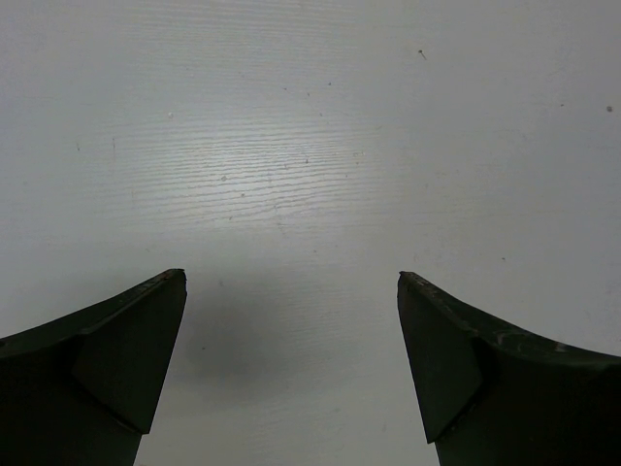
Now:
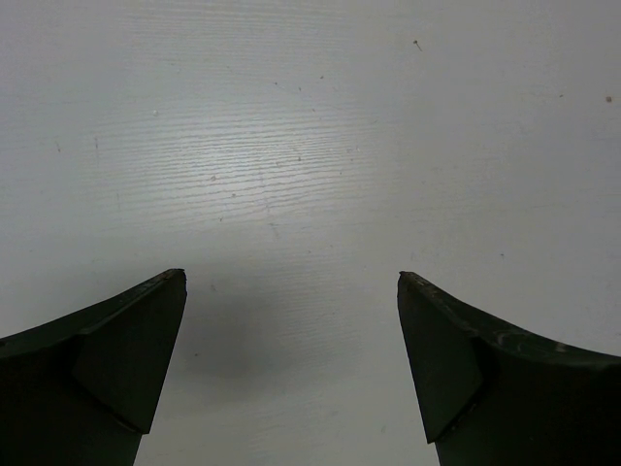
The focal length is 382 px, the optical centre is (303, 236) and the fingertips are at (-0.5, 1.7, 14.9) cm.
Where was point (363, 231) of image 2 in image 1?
[367, 232]
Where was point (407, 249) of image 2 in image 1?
[409, 251]
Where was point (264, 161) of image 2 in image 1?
[273, 163]
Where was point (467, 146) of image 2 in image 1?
[470, 151]
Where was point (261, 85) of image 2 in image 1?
[271, 91]
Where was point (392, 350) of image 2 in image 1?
[394, 351]
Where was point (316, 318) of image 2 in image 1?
[320, 318]
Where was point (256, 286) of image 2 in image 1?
[262, 286]
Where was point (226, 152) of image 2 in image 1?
[236, 154]
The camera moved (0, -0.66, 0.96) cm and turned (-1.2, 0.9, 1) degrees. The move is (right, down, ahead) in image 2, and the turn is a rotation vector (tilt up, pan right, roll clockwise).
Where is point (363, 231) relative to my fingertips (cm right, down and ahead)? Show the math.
In image 1: (367, 232)
Lens distortion: small
Without the rotation = (367, 232) rotated by (1.2, -0.9, -1) degrees = (361, 223)
Parallax in y = 223 − 231 = -8 px, too small to triangulate
Depth ≈ 31.3 cm
Right of the camera = (x − centre x) × depth / focal length = (363 − 303) × 31.3 / 382 = 4.9 cm
Down from the camera = (y − centre y) × depth / focal length = (231 − 236) × 31.3 / 382 = -0.4 cm
From the fingertips = (right, down, depth) − fingertips = (4.9, -0.4, 31.3) − (-0.5, 1.7, 14.9) = (5.4, -2.1, 16.4) cm
Is that point where the fingertips would close? no
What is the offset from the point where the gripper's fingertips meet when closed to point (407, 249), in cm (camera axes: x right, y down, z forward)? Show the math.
In image 1: (409, 251)
Lens distortion: small
Without the rotation = (409, 251) rotated by (1.2, -0.9, -1) degrees = (403, 241)
Parallax in y = 241 − 249 = -8 px, too small to triangulate
Depth ≈ 32.2 cm
Right of the camera = (x − centre x) × depth / focal length = (407 − 303) × 32.2 / 382 = 8.8 cm
Down from the camera = (y − centre y) × depth / focal length = (249 − 236) × 32.2 / 382 = 1.1 cm
From the fingertips = (right, down, depth) − fingertips = (8.8, 1.1, 32.2) − (-0.5, 1.7, 14.9) = (9.3, -0.6, 17.3) cm
Is that point where the fingertips would close? no
